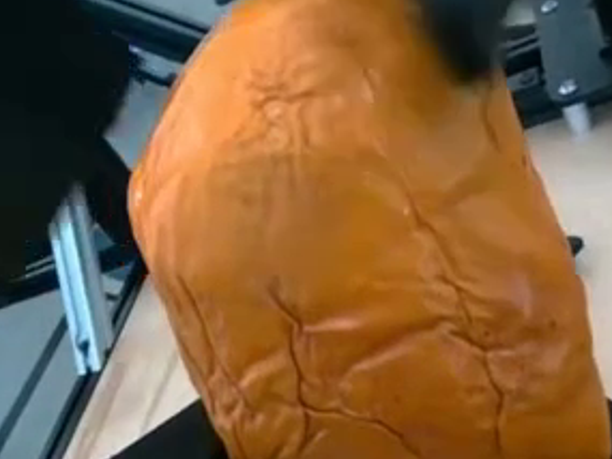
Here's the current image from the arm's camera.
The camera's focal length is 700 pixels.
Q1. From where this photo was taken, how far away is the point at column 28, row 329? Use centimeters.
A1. 235.7 centimeters.

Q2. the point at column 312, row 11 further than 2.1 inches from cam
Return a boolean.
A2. True

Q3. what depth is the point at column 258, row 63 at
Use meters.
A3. 0.073 meters.

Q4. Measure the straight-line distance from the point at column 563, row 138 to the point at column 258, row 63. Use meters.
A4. 0.338 meters.

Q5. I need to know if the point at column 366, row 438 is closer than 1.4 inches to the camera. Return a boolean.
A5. False

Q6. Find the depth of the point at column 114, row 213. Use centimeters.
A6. 49.2 centimeters.

